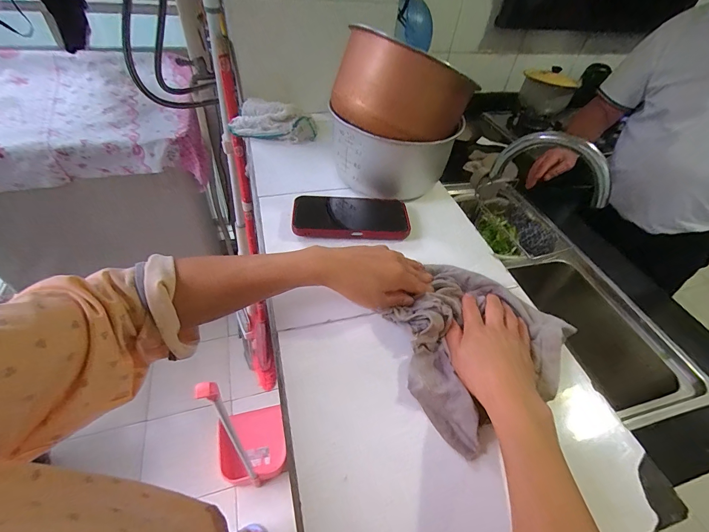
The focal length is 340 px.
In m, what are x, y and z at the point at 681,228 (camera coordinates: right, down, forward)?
(0.874, -0.101, 0.896)

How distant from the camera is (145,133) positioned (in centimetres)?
95.7

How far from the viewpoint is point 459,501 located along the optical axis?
0.271 m

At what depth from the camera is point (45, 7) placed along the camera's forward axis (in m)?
0.923

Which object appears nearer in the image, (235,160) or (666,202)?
(235,160)

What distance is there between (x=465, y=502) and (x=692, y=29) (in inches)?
47.02

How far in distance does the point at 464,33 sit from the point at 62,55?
139.7 centimetres

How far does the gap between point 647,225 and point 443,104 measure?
34.00 inches

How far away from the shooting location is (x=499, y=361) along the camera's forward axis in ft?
0.995

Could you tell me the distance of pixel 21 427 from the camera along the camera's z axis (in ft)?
0.774

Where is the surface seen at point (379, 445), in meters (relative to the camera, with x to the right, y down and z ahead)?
(0.022, 0.158, 0.295)

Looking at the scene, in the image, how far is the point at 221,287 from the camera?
0.318m

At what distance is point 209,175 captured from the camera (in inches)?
45.33

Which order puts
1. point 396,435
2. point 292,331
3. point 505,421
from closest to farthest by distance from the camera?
1. point 505,421
2. point 396,435
3. point 292,331

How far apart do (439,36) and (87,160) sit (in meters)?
1.253

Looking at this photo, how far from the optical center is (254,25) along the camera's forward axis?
29.12 inches

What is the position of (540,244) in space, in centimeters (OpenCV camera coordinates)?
(32.4, -3.7, 58.3)

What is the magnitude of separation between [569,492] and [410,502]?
4.53 inches

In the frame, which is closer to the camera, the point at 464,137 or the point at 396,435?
the point at 396,435

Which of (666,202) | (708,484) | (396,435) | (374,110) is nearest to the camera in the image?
(396,435)

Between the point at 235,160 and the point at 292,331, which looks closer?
the point at 292,331

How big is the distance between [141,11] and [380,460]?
5.117 ft

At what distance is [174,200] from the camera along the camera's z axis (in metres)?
1.048
